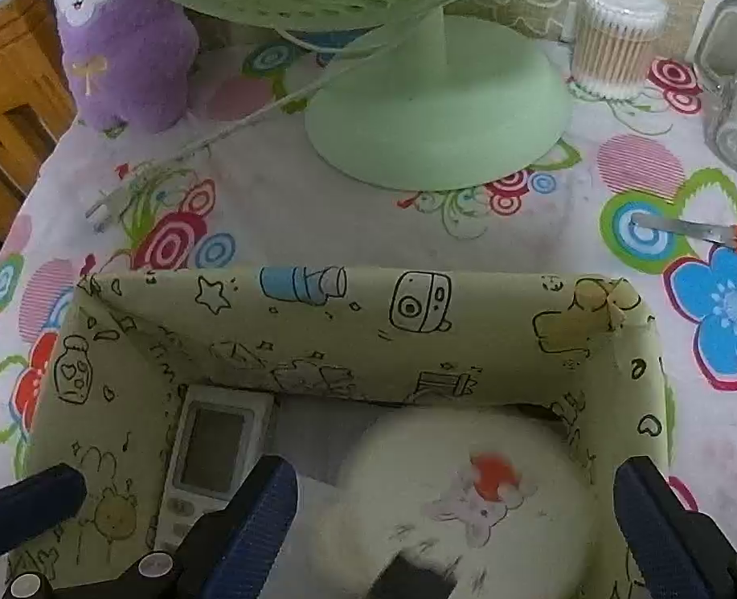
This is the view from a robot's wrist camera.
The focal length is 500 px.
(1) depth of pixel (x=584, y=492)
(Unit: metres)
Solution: The z-distance from the camera to pixel (x=584, y=492) is 0.140m.
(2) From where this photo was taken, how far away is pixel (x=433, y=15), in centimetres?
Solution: In this image, the depth of pixel (x=433, y=15) is roughly 24.9cm.
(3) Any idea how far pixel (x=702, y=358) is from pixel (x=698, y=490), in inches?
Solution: The distance from pixel (x=702, y=358) to pixel (x=698, y=490) is 2.7in.
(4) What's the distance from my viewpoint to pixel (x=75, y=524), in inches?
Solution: Along the camera's viewing axis, pixel (x=75, y=524) is 5.8in out.
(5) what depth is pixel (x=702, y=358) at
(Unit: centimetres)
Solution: In this image, the depth of pixel (x=702, y=358) is roughly 20.2cm.
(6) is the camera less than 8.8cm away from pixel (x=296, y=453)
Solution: No
